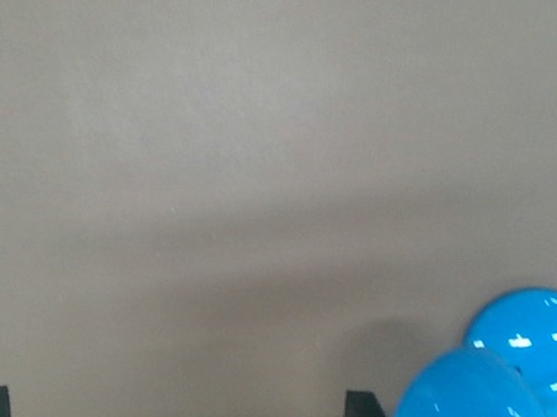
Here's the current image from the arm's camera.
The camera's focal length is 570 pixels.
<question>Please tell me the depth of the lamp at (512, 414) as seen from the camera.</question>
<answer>The depth at the lamp at (512, 414) is 36.1 centimetres.</answer>
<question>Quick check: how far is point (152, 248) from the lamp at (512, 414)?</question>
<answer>From point (152, 248) to the lamp at (512, 414) it is 34.8 centimetres.</answer>
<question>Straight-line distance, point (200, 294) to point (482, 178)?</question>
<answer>The vector from point (200, 294) to point (482, 178) has a length of 30.3 centimetres.</answer>
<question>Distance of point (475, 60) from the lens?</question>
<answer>Along the camera's viewing axis, point (475, 60) is 56.8 centimetres out.</answer>
